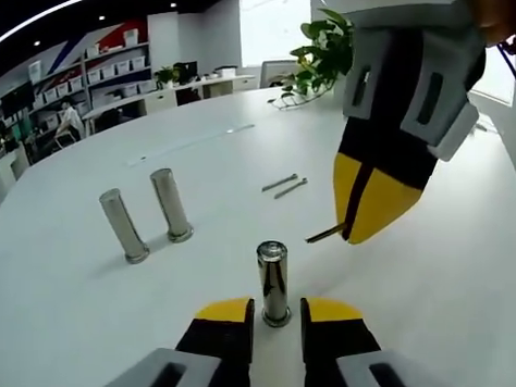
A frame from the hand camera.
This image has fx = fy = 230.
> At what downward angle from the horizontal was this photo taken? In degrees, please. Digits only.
32
